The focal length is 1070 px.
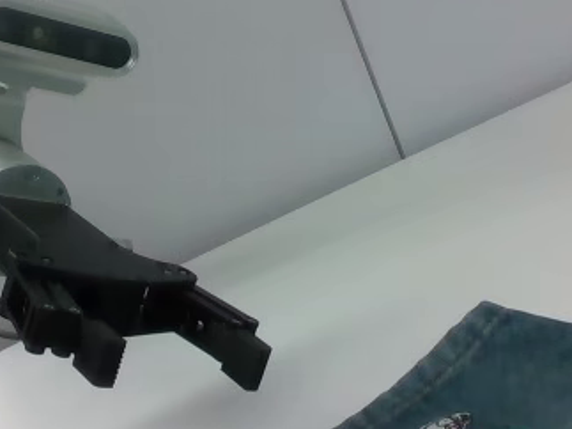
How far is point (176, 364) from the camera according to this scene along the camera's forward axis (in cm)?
72.3

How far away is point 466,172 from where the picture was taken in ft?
2.812

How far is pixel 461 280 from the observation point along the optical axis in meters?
0.675

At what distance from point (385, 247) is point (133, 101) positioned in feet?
0.836

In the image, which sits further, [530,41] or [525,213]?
[530,41]

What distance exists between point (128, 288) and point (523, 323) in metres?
0.218

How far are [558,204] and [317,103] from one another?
0.871 ft

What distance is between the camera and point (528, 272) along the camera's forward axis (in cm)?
65.1

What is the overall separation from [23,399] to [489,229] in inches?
13.75

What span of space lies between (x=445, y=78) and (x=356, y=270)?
0.874 feet

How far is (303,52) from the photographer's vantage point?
2.990 feet

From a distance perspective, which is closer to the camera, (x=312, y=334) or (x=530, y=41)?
(x=312, y=334)

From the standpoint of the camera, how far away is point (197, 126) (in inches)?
35.63

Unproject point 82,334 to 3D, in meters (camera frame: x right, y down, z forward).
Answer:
(-0.089, 0.052, 0.465)

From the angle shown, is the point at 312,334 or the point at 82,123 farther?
the point at 82,123

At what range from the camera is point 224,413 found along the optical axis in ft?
2.069

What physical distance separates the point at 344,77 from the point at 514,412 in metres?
0.462

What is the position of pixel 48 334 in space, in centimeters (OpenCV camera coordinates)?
(-10.1, 5.1, 45.5)

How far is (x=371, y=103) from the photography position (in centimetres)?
94.0

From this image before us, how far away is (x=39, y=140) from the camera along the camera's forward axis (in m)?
0.874

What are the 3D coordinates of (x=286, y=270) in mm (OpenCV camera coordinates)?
(0, 42, 809)
